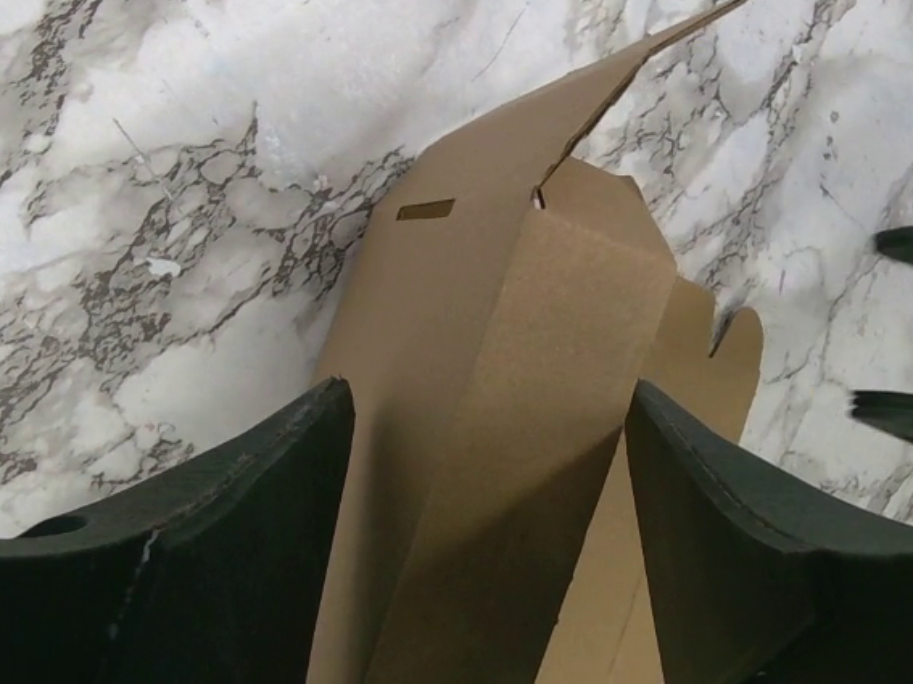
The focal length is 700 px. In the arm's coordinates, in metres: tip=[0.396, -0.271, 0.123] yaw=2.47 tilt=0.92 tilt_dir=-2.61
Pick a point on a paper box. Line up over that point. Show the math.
Paper box: pixel (516, 290)
Where the gripper would land: (486, 394)
Gap right in the image: about -0.008 m (measured parallel to the ground, though from here the point appears right of the landing spot)
Gap up in the image: about 0.022 m
Image right, in the arm's axes = (cos(yaw), sin(yaw)) = (cos(2.47), sin(2.47)) = (-0.783, 0.622)
Image up, in the arm's axes = (-sin(yaw), cos(yaw)) = (-0.622, -0.783)
Move = gap right * image right + gap up * image up = -0.008 * (-0.783, 0.622) + 0.022 * (-0.622, -0.783) = (-0.007, -0.022) m
Goal = tip + move = (0.396, -0.271) + (-0.007, -0.022) = (0.389, -0.293) m
Length of the move = sqrt((-0.007)^2 + (-0.022)^2) = 0.023 m
Lined up before moving (within 0.02 m)? 0.023 >= 0.02, so no
